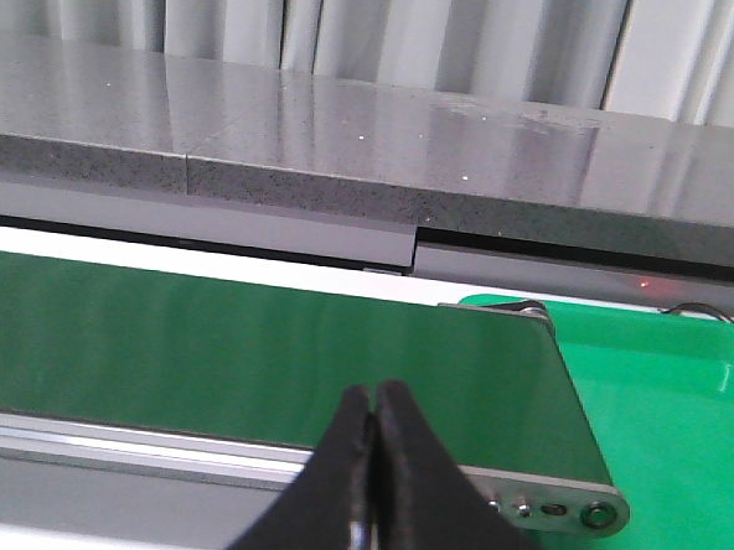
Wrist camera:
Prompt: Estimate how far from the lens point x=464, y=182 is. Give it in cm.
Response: 54.2

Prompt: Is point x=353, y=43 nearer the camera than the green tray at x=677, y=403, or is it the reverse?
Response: green tray at x=677, y=403

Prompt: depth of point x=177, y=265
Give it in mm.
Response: 533

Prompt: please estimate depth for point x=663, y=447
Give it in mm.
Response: 374

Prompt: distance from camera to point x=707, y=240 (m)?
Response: 0.516

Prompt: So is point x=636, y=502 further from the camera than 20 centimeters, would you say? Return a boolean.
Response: True

